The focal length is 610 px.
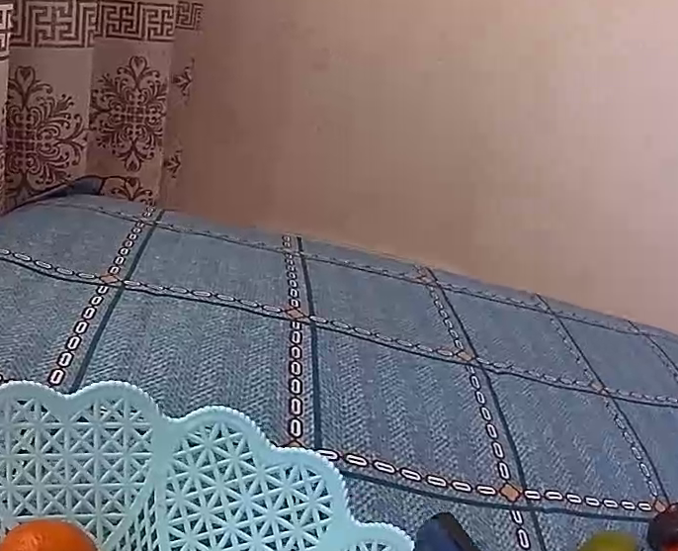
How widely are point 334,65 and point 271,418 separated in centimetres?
88.5

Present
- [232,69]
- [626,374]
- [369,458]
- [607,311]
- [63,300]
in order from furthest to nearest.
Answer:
[607,311]
[232,69]
[626,374]
[63,300]
[369,458]

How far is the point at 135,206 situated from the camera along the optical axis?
0.531m

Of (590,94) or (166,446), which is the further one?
(590,94)

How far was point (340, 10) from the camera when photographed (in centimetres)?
102.6

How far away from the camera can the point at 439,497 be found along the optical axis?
297 millimetres

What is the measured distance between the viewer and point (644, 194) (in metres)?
1.162

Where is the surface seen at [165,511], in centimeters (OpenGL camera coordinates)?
(-6.3, -8.9, -21.1)

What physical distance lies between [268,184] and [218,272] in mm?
738

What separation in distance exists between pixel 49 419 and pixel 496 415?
273 mm

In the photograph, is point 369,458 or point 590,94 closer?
point 369,458

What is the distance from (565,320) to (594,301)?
767mm

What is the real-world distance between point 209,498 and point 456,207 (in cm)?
101.8

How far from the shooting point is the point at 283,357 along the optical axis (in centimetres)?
35.6

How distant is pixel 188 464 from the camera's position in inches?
8.55

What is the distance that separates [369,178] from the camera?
114.7cm

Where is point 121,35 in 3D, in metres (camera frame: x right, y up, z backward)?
(-0.242, 0.295, -0.656)

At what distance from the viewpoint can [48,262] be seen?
380mm

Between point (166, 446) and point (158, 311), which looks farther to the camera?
point (158, 311)

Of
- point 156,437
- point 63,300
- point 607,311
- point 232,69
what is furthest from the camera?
point 607,311

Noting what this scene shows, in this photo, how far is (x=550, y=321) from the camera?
1.794 feet

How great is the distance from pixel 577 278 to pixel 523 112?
1.185 ft

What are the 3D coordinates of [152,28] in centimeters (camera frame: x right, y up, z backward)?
(-20.8, 30.6, -67.3)
